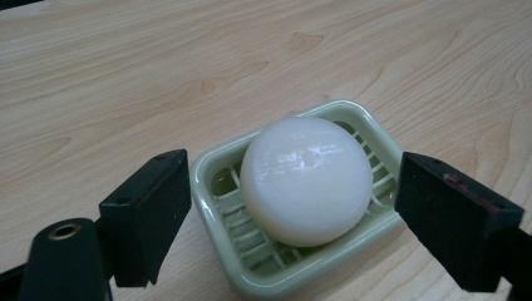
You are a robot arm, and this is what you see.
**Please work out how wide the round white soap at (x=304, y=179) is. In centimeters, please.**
About 6.4 cm.

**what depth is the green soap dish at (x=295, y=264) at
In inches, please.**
The camera is 5.2 in from the green soap dish at (x=295, y=264).

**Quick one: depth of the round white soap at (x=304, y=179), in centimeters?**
Maybe 12.7 cm.

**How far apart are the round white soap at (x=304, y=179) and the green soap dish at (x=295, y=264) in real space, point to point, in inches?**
Best guess: 1.6 in.

